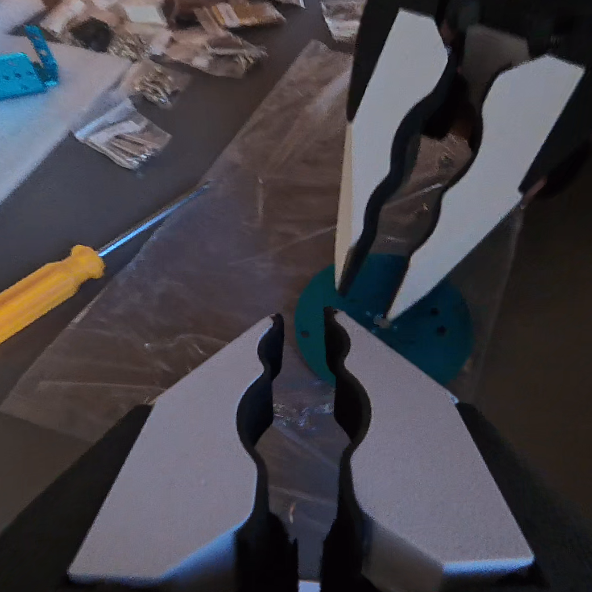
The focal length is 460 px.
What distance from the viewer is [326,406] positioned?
0.19 m

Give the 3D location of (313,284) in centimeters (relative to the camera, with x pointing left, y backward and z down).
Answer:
(-0.9, -22.2, -0.4)

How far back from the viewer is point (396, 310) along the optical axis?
0.601ft

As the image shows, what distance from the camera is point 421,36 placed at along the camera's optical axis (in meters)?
0.17

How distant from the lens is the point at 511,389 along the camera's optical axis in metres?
0.19

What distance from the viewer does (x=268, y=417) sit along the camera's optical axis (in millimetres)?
105

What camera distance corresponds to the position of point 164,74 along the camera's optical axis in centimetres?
33.5

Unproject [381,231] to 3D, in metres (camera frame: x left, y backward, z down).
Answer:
(-0.046, -0.246, -0.032)

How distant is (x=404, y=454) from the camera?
0.261ft

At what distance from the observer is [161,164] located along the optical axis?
286 mm

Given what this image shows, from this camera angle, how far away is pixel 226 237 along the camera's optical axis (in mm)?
249

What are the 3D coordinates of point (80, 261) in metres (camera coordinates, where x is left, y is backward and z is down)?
(0.102, -0.227, -0.014)
